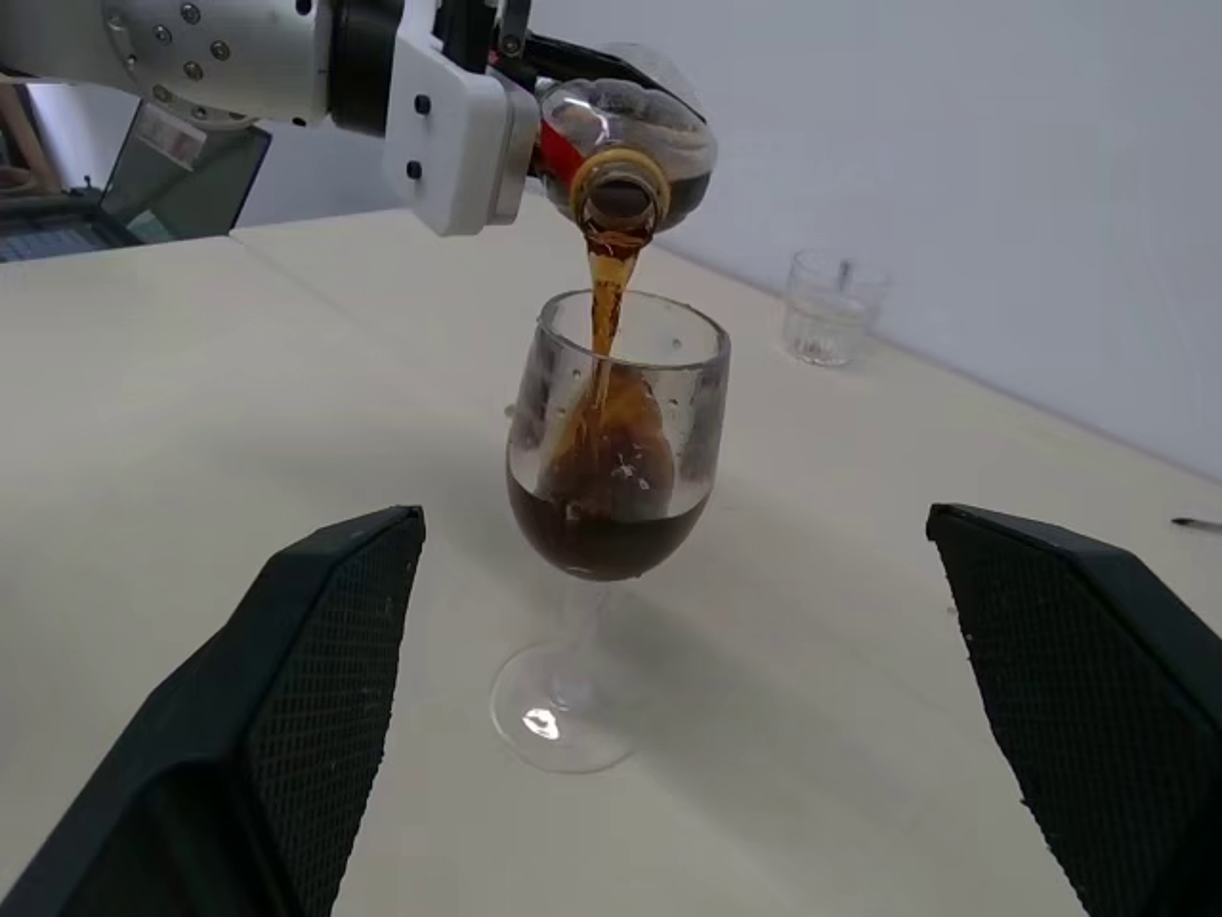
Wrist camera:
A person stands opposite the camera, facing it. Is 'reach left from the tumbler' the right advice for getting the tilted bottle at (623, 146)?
no
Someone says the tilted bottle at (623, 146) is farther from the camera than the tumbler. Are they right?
no
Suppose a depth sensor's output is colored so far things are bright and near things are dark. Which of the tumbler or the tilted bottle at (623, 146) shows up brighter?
the tumbler
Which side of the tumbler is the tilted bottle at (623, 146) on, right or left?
left
